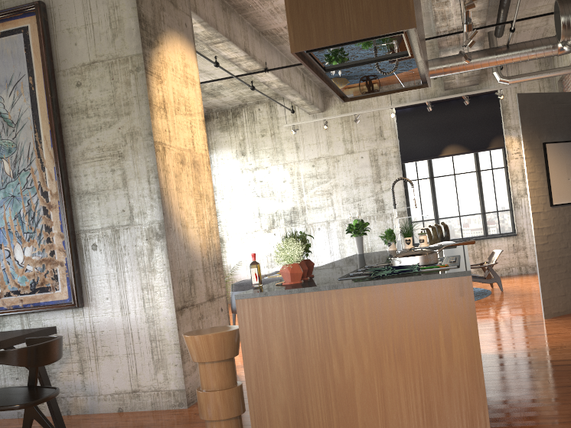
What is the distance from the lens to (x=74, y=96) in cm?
688

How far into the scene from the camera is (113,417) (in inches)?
258

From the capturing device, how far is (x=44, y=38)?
6.84m

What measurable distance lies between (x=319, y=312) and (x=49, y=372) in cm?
445

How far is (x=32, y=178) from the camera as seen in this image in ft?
22.8

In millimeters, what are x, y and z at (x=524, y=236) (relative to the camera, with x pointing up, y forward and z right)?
(-539, 16378, 5728)

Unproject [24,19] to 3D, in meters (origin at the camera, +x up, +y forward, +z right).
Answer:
(1.98, 6.96, -2.66)

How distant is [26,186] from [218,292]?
2.39 meters

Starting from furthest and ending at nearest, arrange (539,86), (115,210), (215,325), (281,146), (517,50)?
(281,146), (539,86), (517,50), (215,325), (115,210)

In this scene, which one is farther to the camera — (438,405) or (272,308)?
(272,308)

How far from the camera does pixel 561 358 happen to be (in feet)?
22.3

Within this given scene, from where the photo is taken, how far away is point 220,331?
14.8 feet

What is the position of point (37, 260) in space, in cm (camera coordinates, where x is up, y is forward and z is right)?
(-48, 692, -255)

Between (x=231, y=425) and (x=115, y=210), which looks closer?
(x=231, y=425)

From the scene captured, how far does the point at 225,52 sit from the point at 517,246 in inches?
357

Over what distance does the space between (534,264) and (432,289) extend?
45.7 ft

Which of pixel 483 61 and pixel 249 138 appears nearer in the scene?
pixel 483 61

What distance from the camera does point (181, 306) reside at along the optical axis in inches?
265

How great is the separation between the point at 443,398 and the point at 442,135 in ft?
46.2

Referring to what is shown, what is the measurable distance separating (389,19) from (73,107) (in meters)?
4.29

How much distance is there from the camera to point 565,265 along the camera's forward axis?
378 inches

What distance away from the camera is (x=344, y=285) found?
3.52 m

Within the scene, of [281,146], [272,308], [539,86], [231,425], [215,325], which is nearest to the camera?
[272,308]
